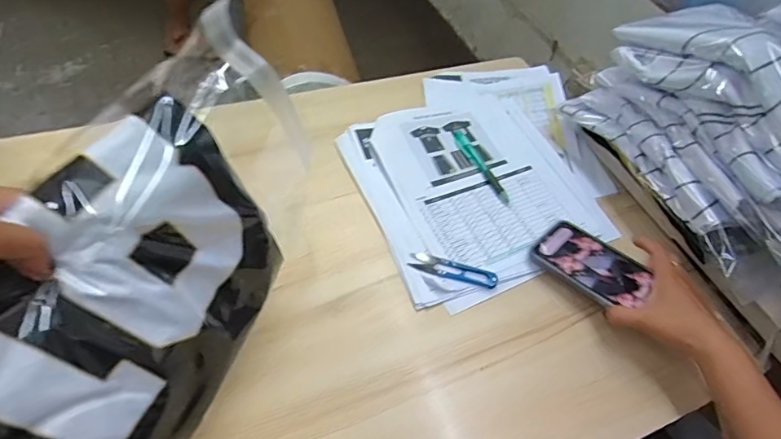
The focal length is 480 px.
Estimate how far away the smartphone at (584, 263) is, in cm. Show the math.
Edge pixels: (541, 237), (645, 298)
Real size across the line of sight: about 14.0 cm
Size in pixels = sqrt((645 - 541)^2 + (298 - 237)^2) = 121 px
Distance = focal length * real size / size in pixels = 480 * 14.0 / 121 = 55.5 cm
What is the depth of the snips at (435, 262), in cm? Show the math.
Edge pixels: (411, 257), (499, 282)
Real size across the line of sight: about 10.6 cm
Size in pixels = sqrt((499 - 411)^2 + (282 - 257)^2) = 91 px
Distance = focal length * real size / size in pixels = 480 * 10.6 / 91 = 55.9 cm
